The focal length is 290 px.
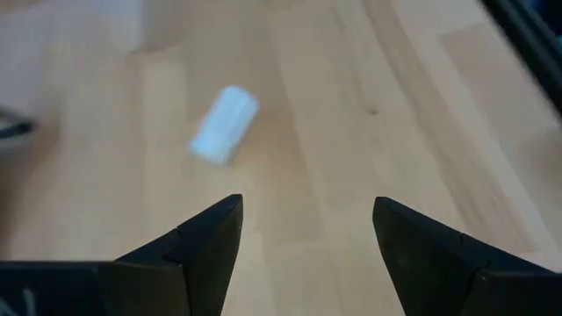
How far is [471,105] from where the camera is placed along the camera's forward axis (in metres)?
0.22

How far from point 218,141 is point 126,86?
152 millimetres

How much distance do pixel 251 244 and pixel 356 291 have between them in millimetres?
83

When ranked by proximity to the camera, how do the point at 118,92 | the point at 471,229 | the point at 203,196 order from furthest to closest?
the point at 118,92
the point at 203,196
the point at 471,229

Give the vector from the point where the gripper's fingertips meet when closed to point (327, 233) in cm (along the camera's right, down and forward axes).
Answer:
(2.2, 3.4, 10.0)

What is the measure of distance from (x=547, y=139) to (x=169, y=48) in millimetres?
348

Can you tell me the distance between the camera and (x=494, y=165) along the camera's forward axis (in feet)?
0.66

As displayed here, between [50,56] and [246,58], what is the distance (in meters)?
0.26

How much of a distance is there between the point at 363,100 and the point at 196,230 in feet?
0.66

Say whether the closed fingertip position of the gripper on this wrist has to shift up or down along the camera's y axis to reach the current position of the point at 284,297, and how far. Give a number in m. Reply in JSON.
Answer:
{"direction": "down", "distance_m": 0.078}

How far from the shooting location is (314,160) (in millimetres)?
231

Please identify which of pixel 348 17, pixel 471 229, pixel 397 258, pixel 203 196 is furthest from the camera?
pixel 348 17

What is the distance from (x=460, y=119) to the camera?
219mm

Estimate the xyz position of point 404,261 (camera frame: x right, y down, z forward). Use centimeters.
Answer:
(3.5, 2.9, 8.2)

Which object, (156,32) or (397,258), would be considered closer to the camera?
(397,258)

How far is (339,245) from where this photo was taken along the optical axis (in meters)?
0.20

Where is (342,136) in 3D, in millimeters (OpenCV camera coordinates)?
(48, -20, 233)

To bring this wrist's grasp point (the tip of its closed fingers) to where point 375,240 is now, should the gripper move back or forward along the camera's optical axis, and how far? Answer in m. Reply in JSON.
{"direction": "forward", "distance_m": 0.092}

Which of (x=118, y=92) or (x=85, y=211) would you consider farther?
(x=118, y=92)

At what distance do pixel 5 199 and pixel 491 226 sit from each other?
0.43 meters

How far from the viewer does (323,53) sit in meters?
0.27

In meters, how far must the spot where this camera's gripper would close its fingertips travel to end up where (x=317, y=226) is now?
0.11

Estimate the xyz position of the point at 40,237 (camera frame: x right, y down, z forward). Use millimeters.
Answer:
(-224, 71, 259)

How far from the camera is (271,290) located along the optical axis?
0.671 ft

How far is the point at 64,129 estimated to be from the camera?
299 mm

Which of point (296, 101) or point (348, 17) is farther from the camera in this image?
point (348, 17)

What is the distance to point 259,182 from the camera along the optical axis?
0.769 feet
